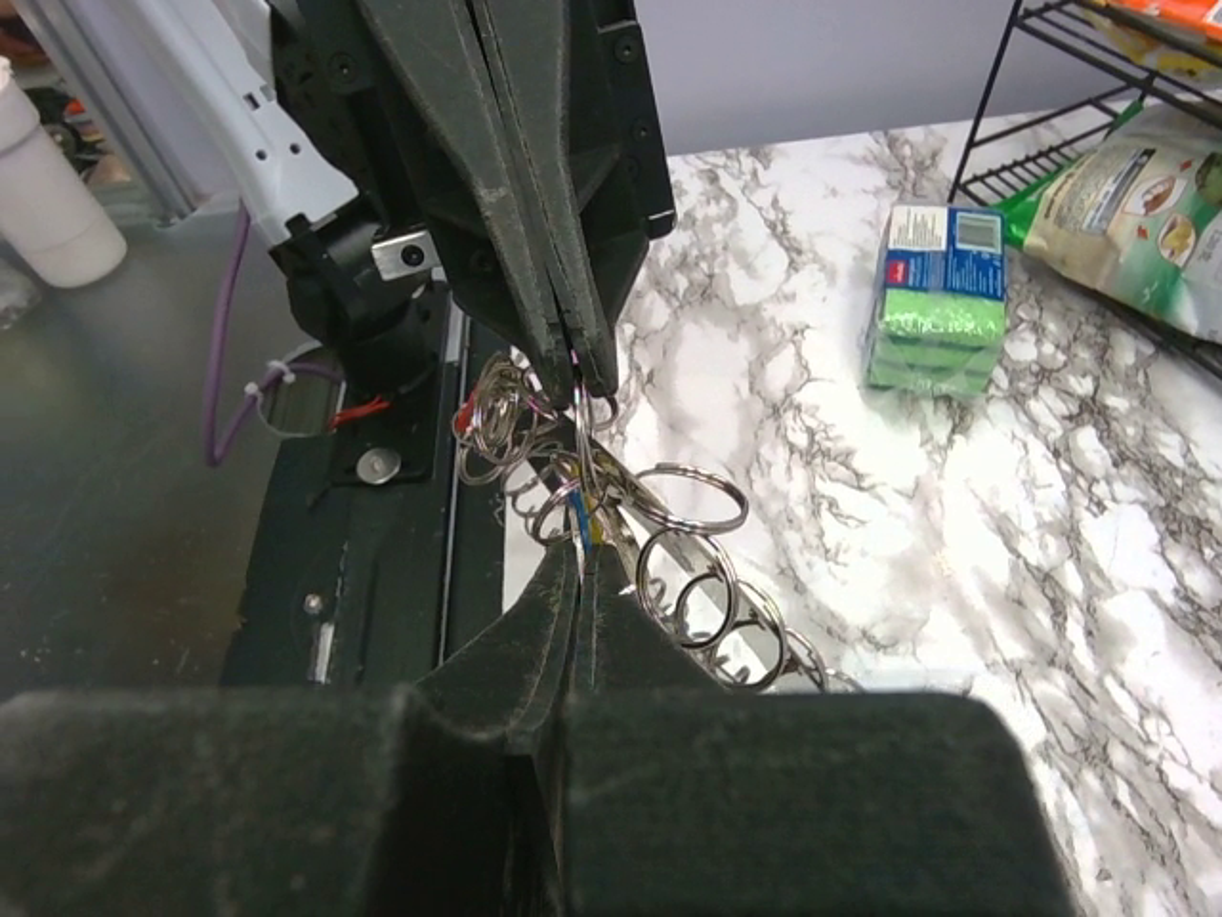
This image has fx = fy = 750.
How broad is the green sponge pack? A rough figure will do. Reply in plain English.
I'd estimate 8cm.
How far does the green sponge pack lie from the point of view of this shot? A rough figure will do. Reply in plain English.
The green sponge pack sits about 46cm away.
